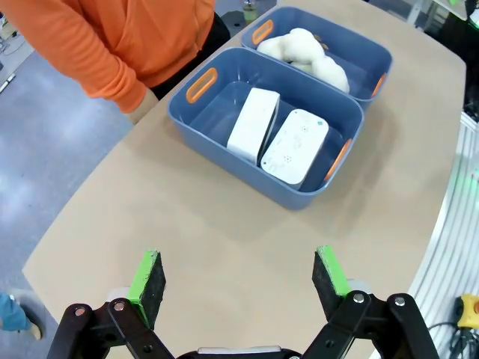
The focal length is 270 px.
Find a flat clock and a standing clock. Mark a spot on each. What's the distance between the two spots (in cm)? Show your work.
Flat clock: pixel (296, 146), depth: about 41.3 cm
Standing clock: pixel (254, 126), depth: about 40.5 cm
Difference in the image plane: about 7.2 cm
Depth difference = 41.3 - 40.5 = 0.8 cm
Total distance = sqrt(difference in the image plane^2 + depth difference^2) = sqrt(7.2^2 + 0.8^2) = 7.2 cm
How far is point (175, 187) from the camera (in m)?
0.458
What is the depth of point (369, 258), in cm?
40.1
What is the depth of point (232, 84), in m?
0.531
